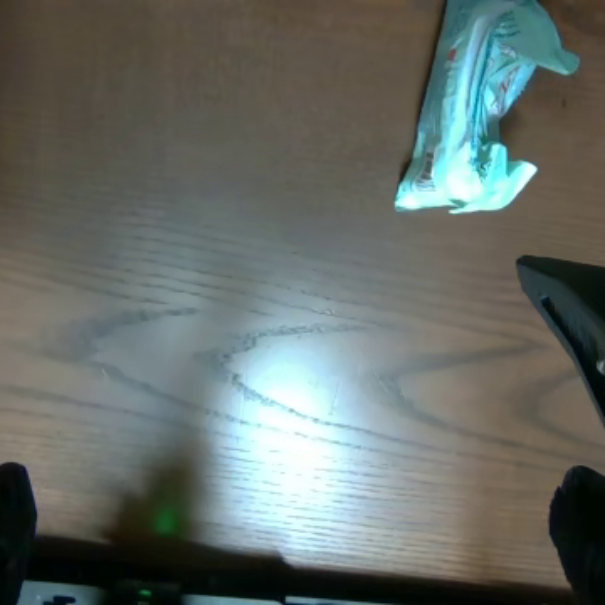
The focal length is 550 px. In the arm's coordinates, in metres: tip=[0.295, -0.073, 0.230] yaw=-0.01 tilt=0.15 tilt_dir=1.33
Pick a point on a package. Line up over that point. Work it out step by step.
Package: pixel (499, 41)
Going straight down, the gripper lands at: (275, 236)
Gap right in the image ≈ 0.102 m
Gap up in the image ≈ 0.101 m
Image right, in the arm's axes = (cos(yaw), sin(yaw)) = (cos(-0.01), sin(-0.01)) = (1.000, -0.010)
Image up, in the arm's axes = (-sin(yaw), cos(yaw)) = (0.010, 1.000)
Move = gap right * image right + gap up * image up = 0.102 * (1.000, -0.010) + 0.101 * (0.010, 1.000) = (0.103, 0.100) m
Target = tip + move = (0.295, -0.073) + (0.103, 0.100) = (0.398, 0.027) m
Distance to move = sqrt(0.103^2 + 0.100^2) = 0.144 m
Already lined up (within 0.02 m)? 0.144 >= 0.02, so no
